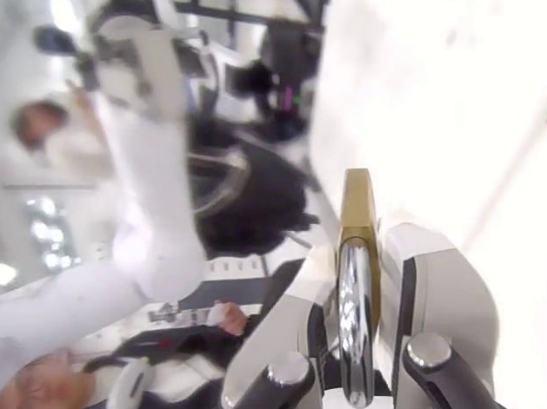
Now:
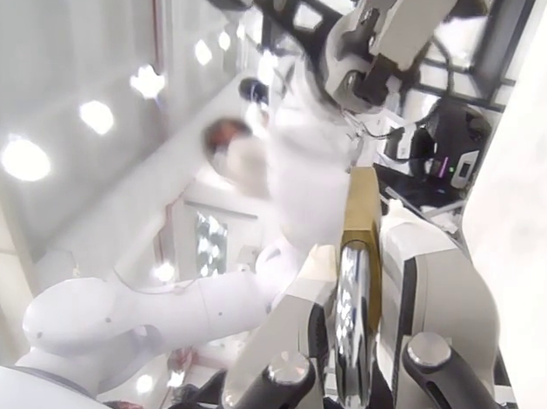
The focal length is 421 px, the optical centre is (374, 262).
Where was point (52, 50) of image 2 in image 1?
out of view
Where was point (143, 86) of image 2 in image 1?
out of view
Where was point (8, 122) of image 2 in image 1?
out of view
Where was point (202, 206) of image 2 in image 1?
[25, 187]
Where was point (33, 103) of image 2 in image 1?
out of view
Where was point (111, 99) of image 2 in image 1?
out of view
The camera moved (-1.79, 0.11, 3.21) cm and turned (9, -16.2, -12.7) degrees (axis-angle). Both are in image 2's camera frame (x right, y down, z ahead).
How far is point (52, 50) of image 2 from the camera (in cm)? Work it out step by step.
Same point in image 1: out of view, so can't triangulate
Depth ≈ 365.1 cm
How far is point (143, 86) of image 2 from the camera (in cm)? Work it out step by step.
Same point in image 1: out of view, so can't triangulate
Depth ≈ 484.8 cm
